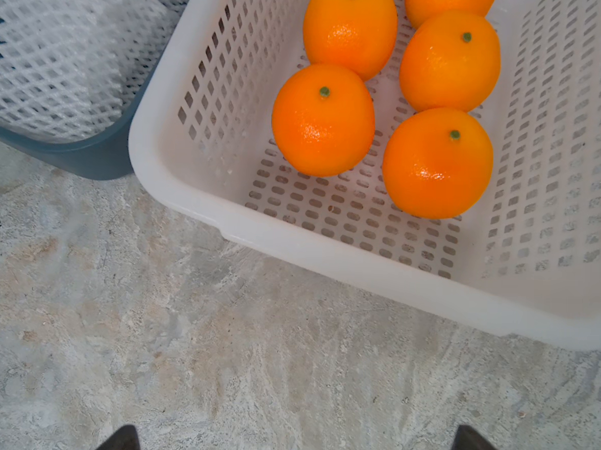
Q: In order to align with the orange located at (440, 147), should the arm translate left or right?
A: right
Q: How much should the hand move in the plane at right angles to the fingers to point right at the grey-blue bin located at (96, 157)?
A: 0.134 meters to the left, then 0.033 meters up
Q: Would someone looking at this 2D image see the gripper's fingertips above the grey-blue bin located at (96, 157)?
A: no
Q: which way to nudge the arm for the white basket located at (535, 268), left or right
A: right
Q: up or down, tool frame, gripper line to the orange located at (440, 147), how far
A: 0.039 meters up
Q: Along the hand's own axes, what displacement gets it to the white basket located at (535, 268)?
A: 0.154 meters to the right, then 0.022 meters down, then 0.128 meters forward
